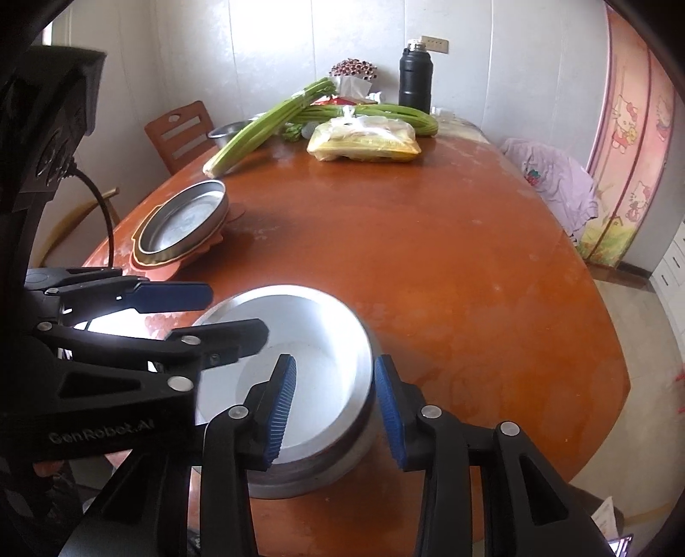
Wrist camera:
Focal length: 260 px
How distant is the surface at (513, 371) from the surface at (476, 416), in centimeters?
5.7 cm
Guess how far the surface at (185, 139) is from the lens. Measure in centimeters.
95.6 cm
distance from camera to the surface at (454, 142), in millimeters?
585 mm
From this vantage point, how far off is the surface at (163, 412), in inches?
2.2 in
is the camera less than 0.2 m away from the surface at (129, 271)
Nope
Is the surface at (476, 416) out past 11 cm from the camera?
Yep
